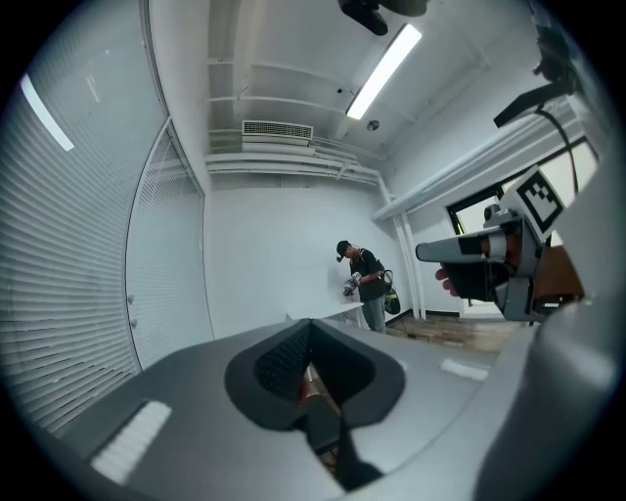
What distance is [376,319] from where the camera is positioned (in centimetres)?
144.3

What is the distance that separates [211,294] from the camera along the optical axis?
4.549 feet

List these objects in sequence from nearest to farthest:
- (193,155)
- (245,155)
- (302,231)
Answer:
(193,155) → (245,155) → (302,231)

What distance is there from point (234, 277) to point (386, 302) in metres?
1.80

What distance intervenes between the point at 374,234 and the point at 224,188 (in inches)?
90.44

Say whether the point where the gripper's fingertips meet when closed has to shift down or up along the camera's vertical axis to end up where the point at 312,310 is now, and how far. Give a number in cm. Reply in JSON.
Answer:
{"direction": "down", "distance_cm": 63.4}

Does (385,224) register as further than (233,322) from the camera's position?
Yes

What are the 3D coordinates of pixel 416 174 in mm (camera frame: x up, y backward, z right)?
(1069, -1726, 1574)

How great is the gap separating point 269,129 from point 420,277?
2668 millimetres

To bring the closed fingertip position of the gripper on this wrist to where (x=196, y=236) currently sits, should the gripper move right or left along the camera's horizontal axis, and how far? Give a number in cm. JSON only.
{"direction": "left", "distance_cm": 106.7}

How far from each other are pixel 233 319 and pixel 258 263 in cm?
70.1

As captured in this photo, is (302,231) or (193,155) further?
(302,231)

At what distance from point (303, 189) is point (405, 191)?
1568 millimetres

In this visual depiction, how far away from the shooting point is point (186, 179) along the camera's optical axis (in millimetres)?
963

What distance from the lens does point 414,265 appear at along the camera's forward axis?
1.85 meters

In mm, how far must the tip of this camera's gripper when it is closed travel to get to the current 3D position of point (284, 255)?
1683

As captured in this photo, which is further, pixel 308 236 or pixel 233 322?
pixel 308 236

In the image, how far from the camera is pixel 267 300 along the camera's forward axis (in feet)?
5.27

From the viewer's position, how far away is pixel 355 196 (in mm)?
2313

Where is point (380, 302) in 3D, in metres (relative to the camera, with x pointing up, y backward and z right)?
(-0.595, -1.445, 0.780)

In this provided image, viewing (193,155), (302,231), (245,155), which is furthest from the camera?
(302,231)

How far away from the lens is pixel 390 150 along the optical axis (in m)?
2.06

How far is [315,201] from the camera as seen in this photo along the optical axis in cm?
206.4

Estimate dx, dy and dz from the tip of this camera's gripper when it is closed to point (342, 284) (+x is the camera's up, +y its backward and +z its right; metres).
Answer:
(-0.434, -1.805, 0.461)

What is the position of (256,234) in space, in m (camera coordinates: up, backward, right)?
(0.166, -1.723, -0.619)

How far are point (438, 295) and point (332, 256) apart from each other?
157.4cm

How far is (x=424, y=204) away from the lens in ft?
5.53
